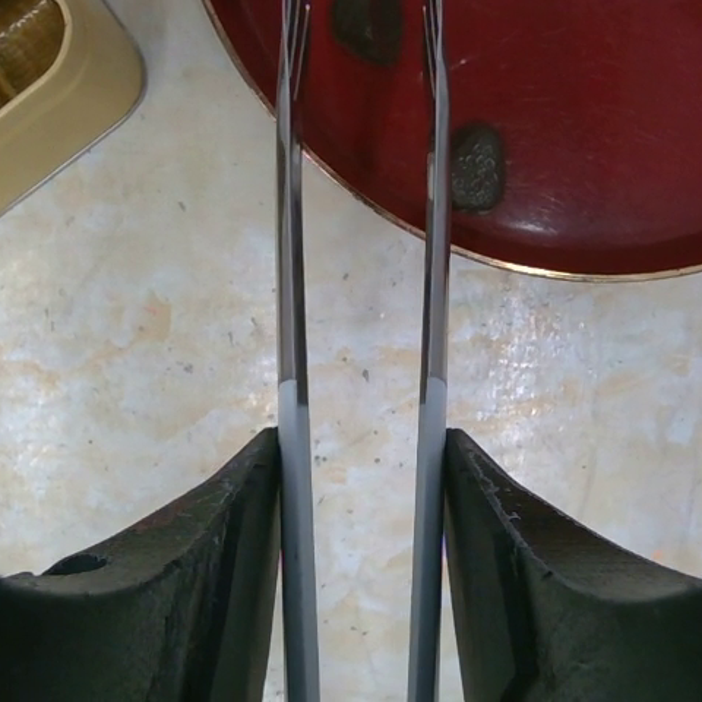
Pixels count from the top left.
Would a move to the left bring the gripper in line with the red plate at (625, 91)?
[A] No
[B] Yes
A

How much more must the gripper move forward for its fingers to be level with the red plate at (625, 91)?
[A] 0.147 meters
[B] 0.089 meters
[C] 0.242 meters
A

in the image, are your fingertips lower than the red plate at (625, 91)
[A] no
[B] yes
B

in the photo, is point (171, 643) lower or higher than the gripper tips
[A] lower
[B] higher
A

